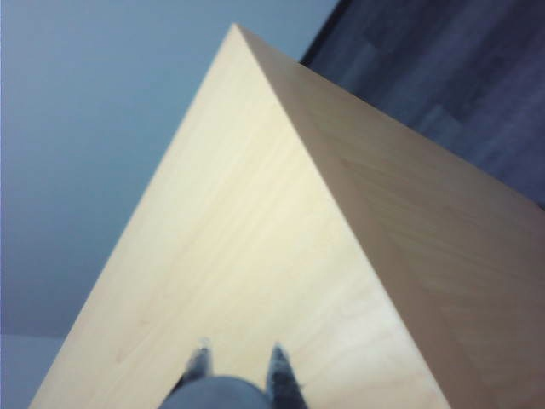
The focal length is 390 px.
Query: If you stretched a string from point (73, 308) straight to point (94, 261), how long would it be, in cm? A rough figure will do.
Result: 43 cm.
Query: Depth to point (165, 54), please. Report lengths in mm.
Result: 1502 mm.
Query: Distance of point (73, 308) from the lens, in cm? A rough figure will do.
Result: 230 cm.
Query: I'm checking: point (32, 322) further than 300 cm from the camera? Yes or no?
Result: No.
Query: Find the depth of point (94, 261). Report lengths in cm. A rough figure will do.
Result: 209 cm.
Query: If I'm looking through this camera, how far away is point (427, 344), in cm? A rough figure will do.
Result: 16 cm.
